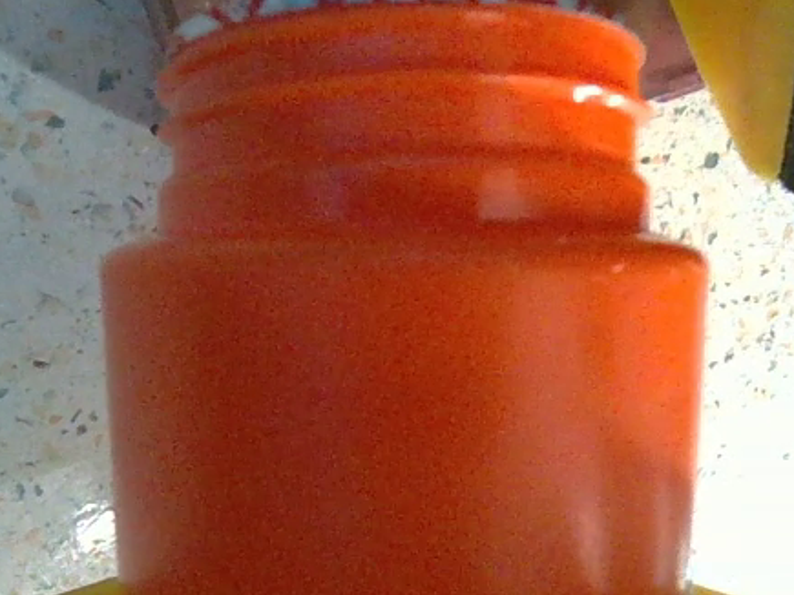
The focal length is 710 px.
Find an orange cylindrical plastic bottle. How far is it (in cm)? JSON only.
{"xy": [404, 334], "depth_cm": 4.8}
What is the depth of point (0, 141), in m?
0.09
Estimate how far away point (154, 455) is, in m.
0.06
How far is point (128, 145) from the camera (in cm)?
9.9
